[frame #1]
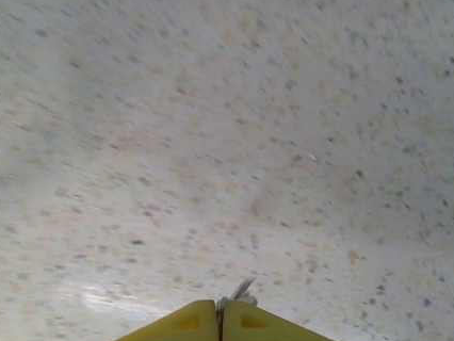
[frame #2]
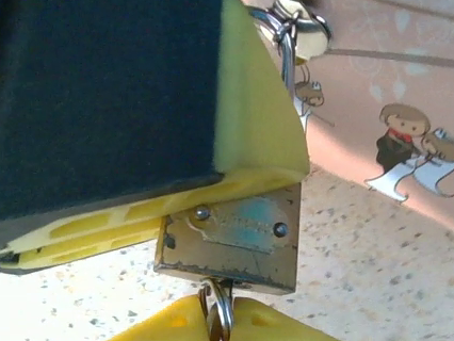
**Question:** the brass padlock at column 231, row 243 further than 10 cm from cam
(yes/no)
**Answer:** No

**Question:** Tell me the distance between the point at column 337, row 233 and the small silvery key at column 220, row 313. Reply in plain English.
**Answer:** roughly 11.1 cm

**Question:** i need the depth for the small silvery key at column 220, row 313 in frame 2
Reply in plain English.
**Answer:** Depth: 8.3 cm.

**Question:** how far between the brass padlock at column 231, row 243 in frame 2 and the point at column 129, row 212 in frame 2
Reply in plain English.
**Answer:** Straight line: 2.5 cm.

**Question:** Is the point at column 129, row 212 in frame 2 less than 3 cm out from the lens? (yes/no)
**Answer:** No

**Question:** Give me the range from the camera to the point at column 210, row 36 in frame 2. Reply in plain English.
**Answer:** Approximately 6.7 cm.

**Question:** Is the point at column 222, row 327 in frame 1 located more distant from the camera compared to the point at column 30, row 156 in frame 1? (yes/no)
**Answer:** No

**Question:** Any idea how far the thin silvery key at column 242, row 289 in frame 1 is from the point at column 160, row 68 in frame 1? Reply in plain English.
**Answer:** Looks like 10.5 cm.

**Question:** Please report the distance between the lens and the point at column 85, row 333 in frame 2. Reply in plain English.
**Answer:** It's roughly 17.9 cm from the lens.

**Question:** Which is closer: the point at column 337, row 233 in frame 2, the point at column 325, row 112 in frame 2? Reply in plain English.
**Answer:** The point at column 325, row 112 in frame 2 is the nearer one.

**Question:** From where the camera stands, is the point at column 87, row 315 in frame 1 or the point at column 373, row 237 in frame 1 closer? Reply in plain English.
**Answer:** Closer: the point at column 373, row 237 in frame 1

